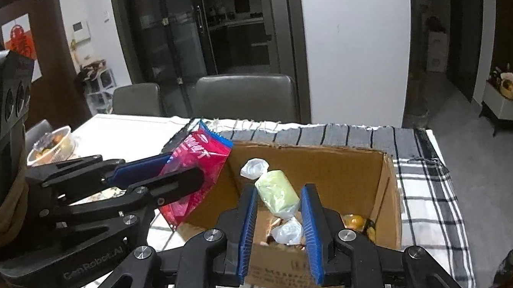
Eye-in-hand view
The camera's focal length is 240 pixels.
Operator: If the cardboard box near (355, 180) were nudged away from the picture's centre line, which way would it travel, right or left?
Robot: Right.
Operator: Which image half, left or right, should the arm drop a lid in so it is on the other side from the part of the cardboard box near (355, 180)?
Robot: Left.
